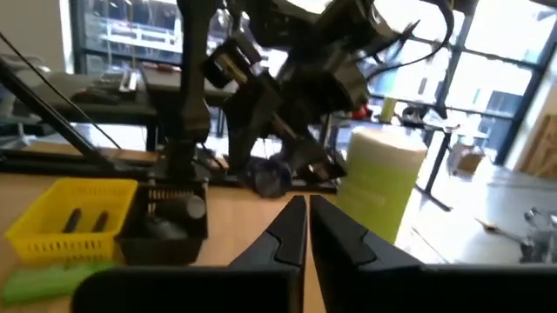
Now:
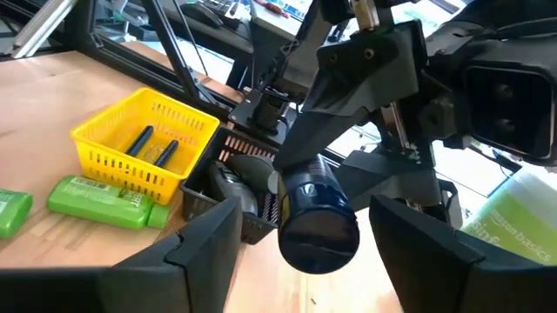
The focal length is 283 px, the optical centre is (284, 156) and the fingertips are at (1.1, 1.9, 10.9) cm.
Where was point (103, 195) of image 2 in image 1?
[51, 273]
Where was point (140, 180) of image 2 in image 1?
[80, 250]
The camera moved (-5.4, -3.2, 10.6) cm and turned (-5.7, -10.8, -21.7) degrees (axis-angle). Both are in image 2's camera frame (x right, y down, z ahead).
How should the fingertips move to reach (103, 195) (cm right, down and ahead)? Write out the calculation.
Match in image 1: (51, 273)
Lens distortion: small
Corrected for the turn = (51, 273) rotated by (5.7, 10.8, 21.7) degrees = (115, 159)
Parallax in y = 159 - 195 = -36 px
Pixels from centre = 159 - 156 = 3 px
Depth = (focal length * move down - pixels from centre * move ahead) / parallax = (283 * (-3.2) - 3 * 10.6) / (-36) = (-905.6 - 31.8) / (-36) = -937.4 / (-36) = 26.0 cm
Right of the camera ≈ -16.9 cm
Down from the camera ≈ 3.7 cm
Offset = (right, down, depth) - fingertips = (-16.9, 3.7, 26.0) - (1.1, 1.9, 10.9) = (-18.0, 1.8, 15.1) cm
Would closing now pinch that exact spot? no
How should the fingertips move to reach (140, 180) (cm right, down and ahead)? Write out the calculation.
Match in image 1: (80, 250)
Lens distortion: small
Corrected for the turn = (80, 250) rotated by (5.7, 10.8, 21.7) degrees = (141, 150)
Parallax in y = 150 - 180 = -30 px
Pixels from centre = 150 - 156 = -6 px
Depth = (focal length * move down - pixels from centre * move ahead) / parallax = (283 * (-3.2) - (-6) * 10.6) / (-30) = (-905.6 - (-63.6)) / (-30) = -842 / (-30) = 28.1 cm
Right of the camera = (x - centre x) * depth / focal length = (140 - 284) * 28.1 / 283 = -14.3 cm
Down from the camera = (y - centre y) * depth / focal length = (180 - 156) * 28.1 / 283 = 2.4 cm
Offset = (right, down, depth) - fingertips = (-14.3, 2.4, 28.1) - (1.1, 1.9, 10.9) = (-15.4, 0.5, 17.2) cm
Would closing now pinch that exact spot? no
